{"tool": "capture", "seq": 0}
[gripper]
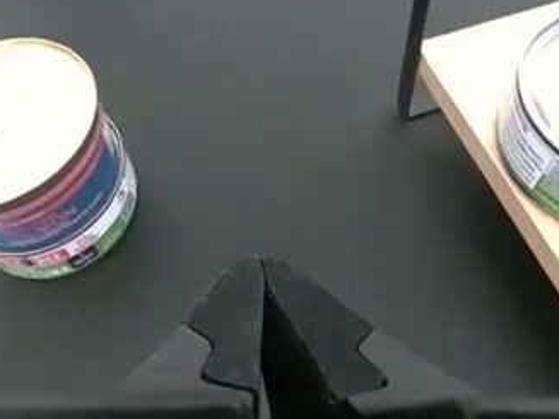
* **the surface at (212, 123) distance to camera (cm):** 30
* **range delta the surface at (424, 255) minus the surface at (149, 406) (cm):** 22
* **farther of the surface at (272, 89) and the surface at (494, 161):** surface at (272, 89)
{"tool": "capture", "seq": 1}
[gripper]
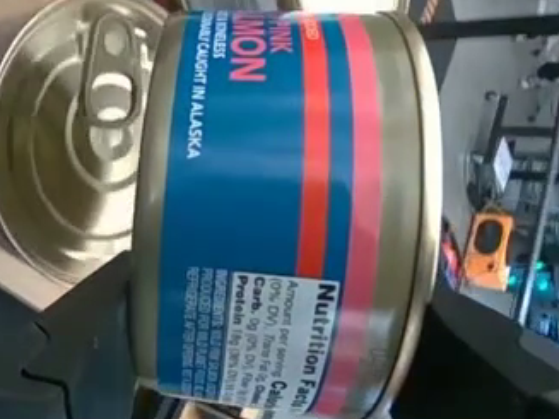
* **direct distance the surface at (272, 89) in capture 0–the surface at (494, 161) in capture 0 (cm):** 13
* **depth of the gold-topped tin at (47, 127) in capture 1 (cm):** 14
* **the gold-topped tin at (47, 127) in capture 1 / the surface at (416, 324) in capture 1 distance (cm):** 10
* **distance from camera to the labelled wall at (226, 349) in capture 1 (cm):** 9
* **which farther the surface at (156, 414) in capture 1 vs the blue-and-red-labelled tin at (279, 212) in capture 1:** surface at (156, 414) in capture 1
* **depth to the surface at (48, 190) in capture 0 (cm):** 20
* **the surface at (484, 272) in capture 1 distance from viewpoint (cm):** 382
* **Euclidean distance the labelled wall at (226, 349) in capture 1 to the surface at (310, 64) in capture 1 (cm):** 5
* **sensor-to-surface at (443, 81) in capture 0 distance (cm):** 25
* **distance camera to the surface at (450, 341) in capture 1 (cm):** 8
